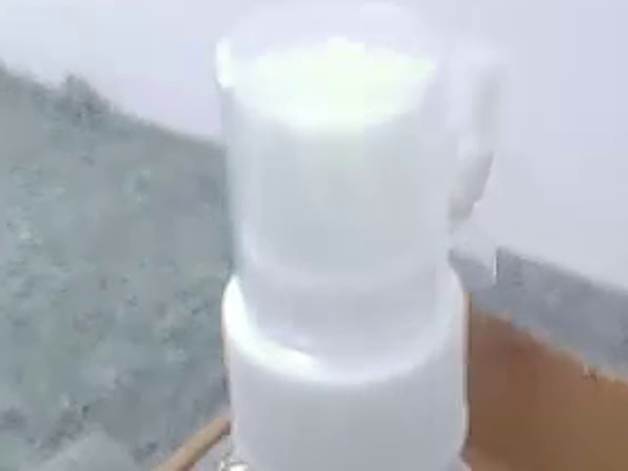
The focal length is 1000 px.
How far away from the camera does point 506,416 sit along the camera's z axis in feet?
1.142

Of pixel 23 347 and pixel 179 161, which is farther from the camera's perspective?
pixel 179 161

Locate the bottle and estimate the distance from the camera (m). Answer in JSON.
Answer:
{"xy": [334, 465], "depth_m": 0.090}

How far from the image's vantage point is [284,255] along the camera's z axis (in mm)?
79

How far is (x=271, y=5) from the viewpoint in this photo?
0.533 metres

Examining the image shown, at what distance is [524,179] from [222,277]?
158 mm

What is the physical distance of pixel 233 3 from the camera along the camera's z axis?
54.5 cm

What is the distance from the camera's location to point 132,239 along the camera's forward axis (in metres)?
0.473

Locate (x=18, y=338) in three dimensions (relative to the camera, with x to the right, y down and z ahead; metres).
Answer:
(-0.114, 0.040, 0.392)

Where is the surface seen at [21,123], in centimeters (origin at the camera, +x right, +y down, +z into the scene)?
(-16.2, -6.1, 57.5)

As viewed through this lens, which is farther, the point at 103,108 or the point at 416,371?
the point at 103,108

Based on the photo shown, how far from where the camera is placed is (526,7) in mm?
467

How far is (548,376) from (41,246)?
0.238m

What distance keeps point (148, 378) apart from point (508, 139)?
218 millimetres

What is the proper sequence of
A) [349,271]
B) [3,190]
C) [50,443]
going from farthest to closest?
[3,190], [50,443], [349,271]

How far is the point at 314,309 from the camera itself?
0.081 metres

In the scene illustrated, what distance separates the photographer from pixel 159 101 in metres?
0.592
